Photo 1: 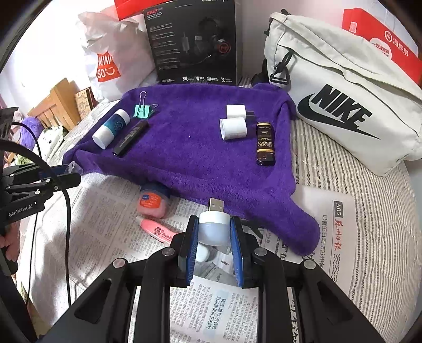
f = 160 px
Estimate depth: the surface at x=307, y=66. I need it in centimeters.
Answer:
17.0 centimetres.
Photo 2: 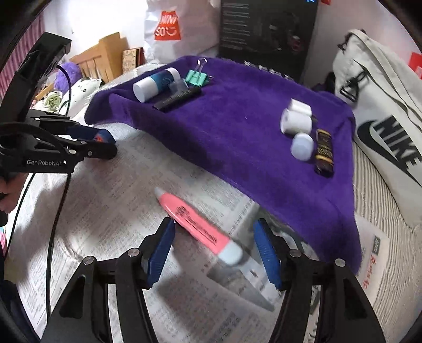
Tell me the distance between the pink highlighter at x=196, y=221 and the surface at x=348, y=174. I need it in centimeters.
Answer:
14.2 centimetres.
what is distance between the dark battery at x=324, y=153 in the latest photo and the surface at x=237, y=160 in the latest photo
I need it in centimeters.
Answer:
11.5 centimetres.
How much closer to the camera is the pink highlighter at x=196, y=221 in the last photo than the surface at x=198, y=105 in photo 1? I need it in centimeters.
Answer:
16.5 centimetres.
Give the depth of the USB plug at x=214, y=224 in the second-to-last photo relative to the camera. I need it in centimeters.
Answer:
10.8 centimetres.
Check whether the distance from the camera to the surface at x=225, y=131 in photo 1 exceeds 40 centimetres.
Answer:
Nope.
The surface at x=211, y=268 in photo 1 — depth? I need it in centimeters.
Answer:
13.8 centimetres.
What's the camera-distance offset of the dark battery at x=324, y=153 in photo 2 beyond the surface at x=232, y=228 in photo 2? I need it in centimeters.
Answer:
2.8 centimetres.
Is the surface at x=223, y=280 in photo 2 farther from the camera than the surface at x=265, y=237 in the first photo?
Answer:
Nope.
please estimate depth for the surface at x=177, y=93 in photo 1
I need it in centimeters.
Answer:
28.7 centimetres.
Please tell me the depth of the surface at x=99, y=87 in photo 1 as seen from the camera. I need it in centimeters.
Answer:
31.0 centimetres.
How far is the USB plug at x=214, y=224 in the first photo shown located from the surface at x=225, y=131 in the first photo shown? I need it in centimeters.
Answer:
13.4 centimetres.
